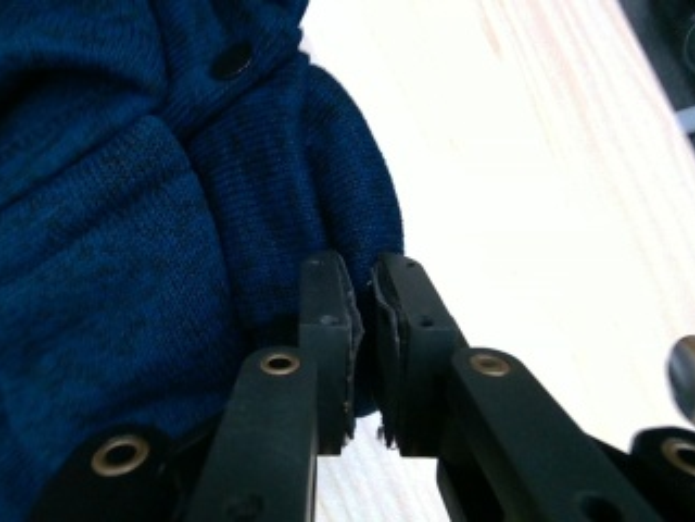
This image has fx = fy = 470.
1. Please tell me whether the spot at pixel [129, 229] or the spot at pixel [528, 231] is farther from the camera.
That's the spot at pixel [528, 231].
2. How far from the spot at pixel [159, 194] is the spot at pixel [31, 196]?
3.0 centimetres or so.
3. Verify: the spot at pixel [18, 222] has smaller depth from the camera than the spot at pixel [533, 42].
Yes
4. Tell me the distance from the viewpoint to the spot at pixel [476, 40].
26.7 centimetres.
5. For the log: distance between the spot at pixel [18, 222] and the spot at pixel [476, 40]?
It comes to 24.7 centimetres.
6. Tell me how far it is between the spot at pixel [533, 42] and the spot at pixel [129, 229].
That's roughly 26.6 centimetres.
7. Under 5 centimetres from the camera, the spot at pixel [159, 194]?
No
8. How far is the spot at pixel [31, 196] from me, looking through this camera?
10.6 centimetres from the camera.
